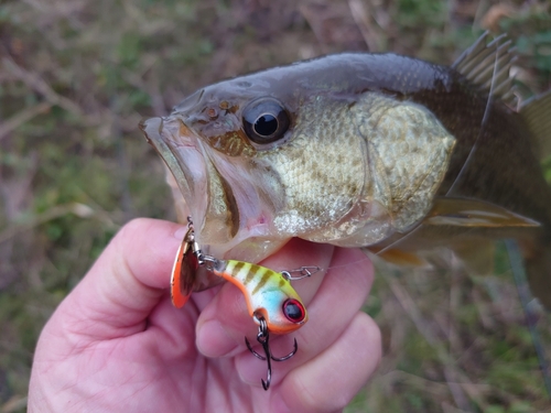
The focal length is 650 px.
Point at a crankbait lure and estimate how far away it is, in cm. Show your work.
Pixel: (255, 290)
Edge pixels: (177, 252), (301, 325)
Apparent size = sqrt((301 - 177)**2 + (325 - 252)**2) = 144 px
True size ~ 4.4 cm
Depth = focal length * true size / apparent size = 650 * 4.4 / 144 = 19.9 cm
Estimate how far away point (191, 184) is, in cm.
19.9
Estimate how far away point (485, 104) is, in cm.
24.5
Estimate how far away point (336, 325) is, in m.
0.243
